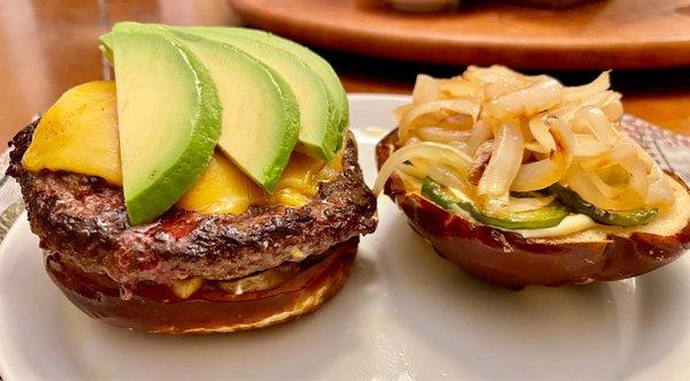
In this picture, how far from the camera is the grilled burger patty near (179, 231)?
Close to 35.4 centimeters.
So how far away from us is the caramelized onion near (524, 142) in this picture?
Somewhere near 39.8 centimeters.
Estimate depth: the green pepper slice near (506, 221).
Around 37.5 centimeters.
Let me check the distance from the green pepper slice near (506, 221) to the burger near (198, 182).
Looks like 10.3 centimeters.
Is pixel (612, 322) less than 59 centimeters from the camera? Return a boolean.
true
